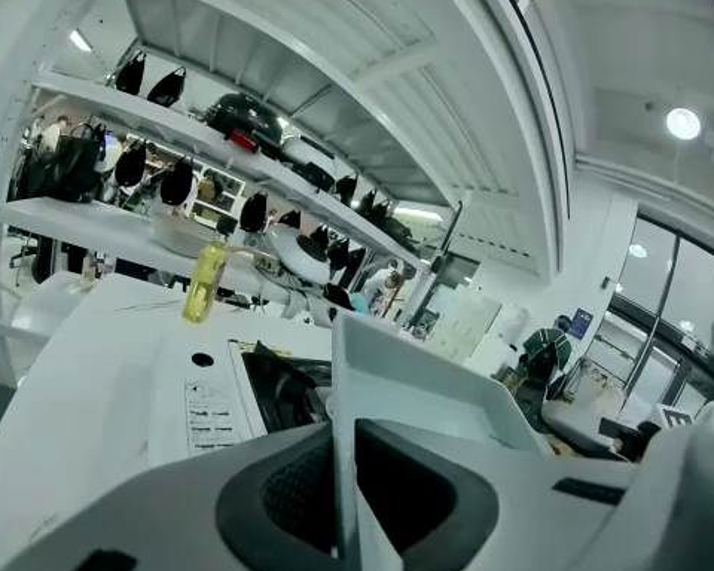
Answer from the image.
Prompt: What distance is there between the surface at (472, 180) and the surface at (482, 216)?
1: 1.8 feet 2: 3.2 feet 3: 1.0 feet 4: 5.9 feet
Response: 2

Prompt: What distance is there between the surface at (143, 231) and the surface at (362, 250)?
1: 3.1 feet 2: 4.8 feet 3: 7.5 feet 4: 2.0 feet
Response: 2

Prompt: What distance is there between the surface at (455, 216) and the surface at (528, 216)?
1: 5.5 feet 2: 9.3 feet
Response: 1

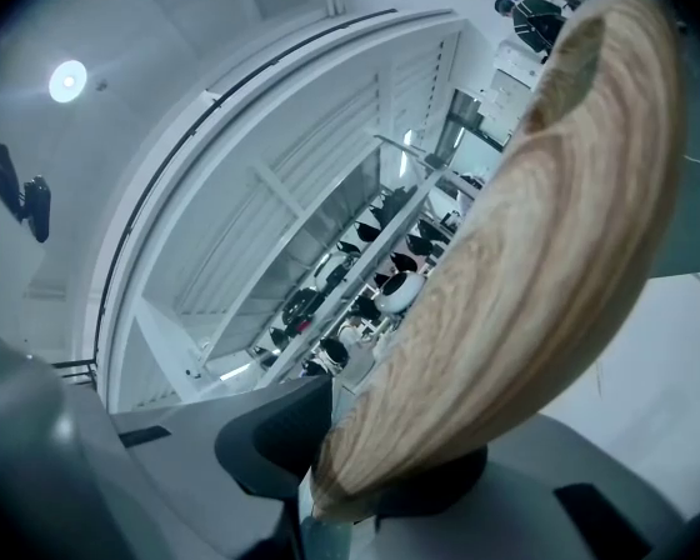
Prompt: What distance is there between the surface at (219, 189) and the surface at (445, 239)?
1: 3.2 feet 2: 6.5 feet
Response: 2

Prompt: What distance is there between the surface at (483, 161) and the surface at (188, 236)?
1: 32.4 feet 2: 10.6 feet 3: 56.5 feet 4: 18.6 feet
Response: 4

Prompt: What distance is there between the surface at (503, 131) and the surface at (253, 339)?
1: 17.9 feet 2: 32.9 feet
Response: 1

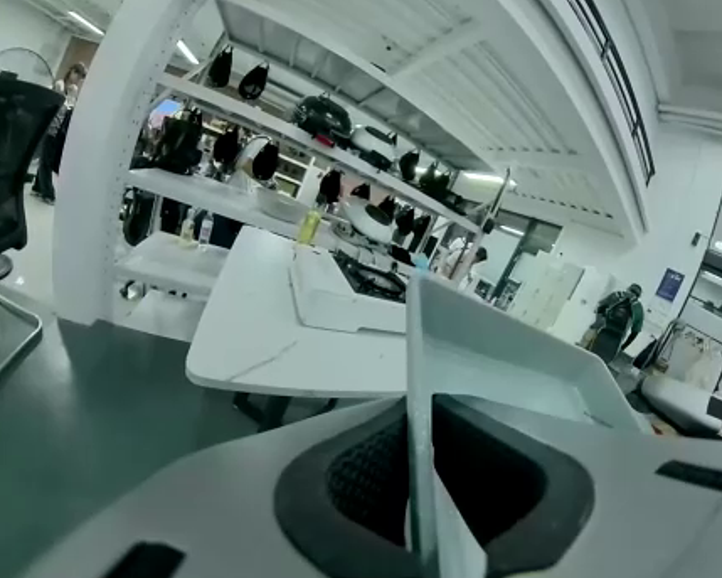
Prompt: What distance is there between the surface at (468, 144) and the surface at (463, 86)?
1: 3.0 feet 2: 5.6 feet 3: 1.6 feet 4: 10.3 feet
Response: 2

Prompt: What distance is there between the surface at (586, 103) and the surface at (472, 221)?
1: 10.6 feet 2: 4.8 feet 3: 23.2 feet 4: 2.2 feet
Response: 2

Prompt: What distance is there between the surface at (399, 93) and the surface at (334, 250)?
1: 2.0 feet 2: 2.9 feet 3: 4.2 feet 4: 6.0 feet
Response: 2

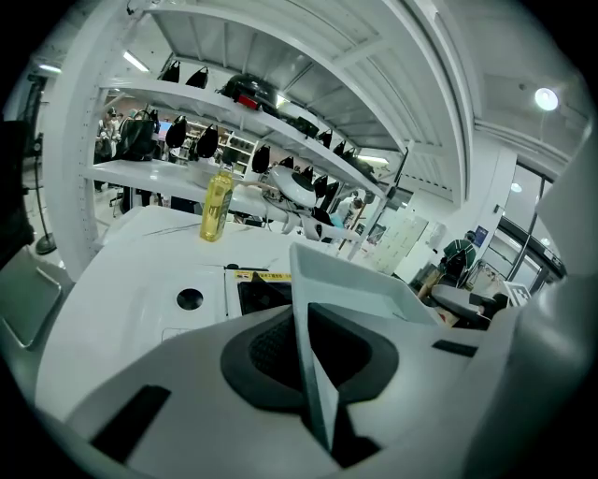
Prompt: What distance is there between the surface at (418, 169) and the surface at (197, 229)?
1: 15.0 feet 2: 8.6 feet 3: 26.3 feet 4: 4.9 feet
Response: 1

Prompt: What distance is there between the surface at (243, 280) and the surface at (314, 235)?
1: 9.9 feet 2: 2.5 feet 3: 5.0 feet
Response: 2

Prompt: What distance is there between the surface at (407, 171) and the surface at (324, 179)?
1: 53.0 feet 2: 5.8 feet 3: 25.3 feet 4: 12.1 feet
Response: 4

